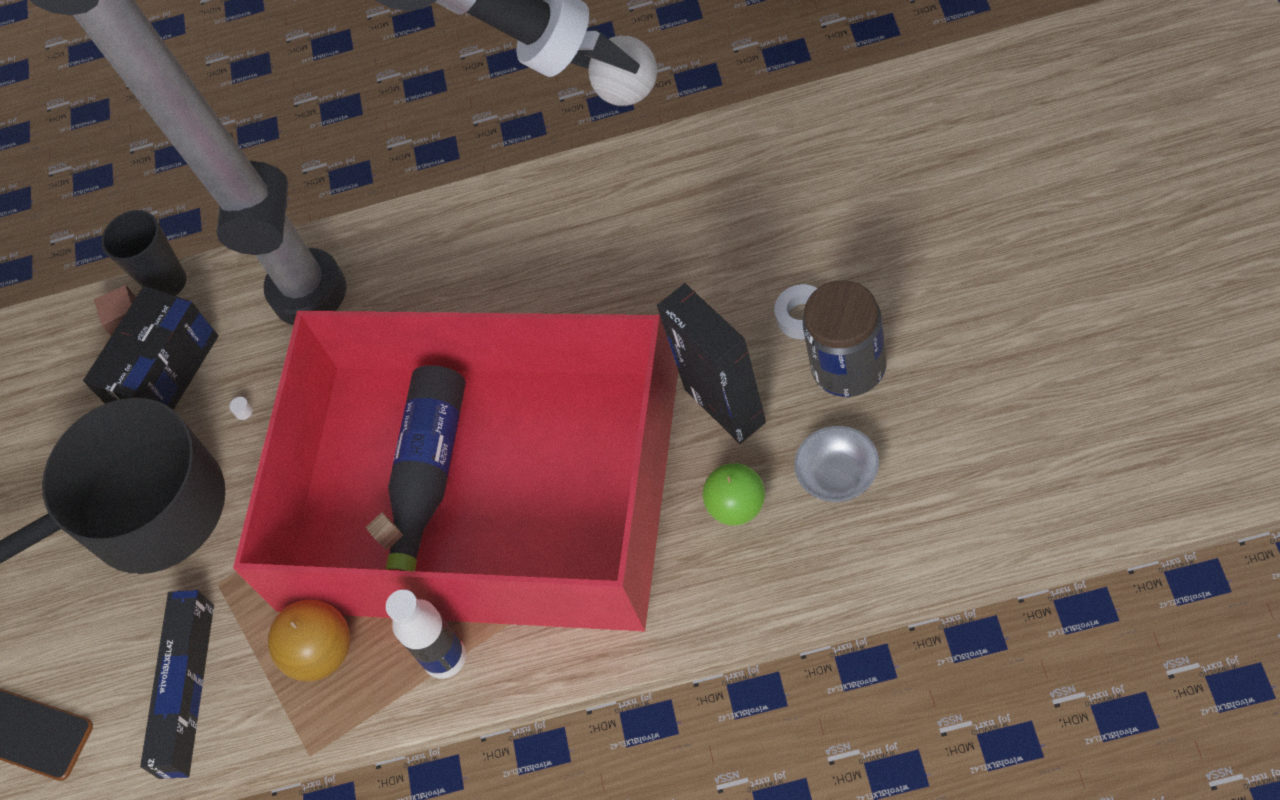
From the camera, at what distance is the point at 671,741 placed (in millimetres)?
2546

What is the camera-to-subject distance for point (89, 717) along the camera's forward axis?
176.9 cm

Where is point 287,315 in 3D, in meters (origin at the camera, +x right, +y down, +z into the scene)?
(-0.405, -0.097, 1.937)

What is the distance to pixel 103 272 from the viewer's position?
318.4cm

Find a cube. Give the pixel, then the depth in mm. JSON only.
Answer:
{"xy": [384, 531], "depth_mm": 1731}

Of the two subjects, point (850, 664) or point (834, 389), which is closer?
point (834, 389)

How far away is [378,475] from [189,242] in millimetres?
1502

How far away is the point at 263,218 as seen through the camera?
178.5 cm

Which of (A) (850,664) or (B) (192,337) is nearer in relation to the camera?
(B) (192,337)

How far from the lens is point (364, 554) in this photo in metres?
1.797

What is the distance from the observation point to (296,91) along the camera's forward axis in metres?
3.313

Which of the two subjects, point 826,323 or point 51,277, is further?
point 51,277

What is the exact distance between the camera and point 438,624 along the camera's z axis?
5.374ft

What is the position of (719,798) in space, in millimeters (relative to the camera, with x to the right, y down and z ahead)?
(118, 589, 2492)

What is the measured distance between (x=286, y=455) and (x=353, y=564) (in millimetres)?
136

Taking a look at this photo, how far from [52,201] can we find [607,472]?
1926 mm

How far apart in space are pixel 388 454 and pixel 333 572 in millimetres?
222

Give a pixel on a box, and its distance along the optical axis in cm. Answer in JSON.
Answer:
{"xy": [712, 362], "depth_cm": 164.1}

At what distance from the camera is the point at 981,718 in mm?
2477
